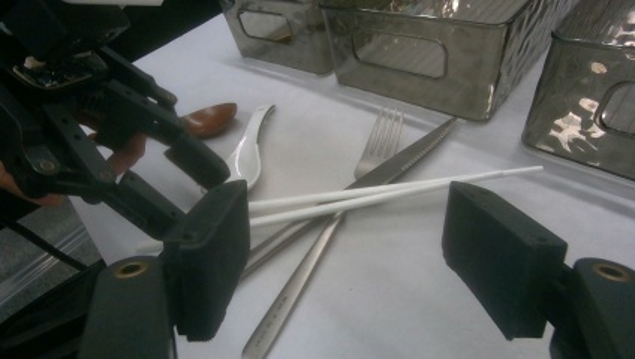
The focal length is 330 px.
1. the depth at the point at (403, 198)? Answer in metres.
approximately 0.216 meters
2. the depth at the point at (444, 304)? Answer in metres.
approximately 0.167 meters
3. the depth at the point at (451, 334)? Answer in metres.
approximately 0.157 meters
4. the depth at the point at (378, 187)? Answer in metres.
approximately 0.212 meters
